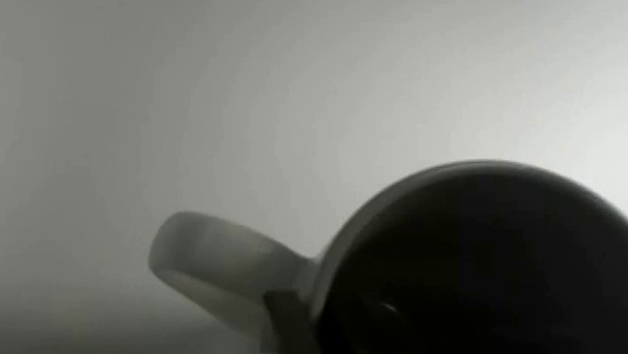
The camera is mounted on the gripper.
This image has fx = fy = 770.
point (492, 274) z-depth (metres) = 0.232
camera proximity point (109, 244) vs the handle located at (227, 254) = handle located at (227, 254)
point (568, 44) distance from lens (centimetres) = 34.7
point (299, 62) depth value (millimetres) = 310
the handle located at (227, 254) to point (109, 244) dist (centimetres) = 8.2
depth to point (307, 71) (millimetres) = 310
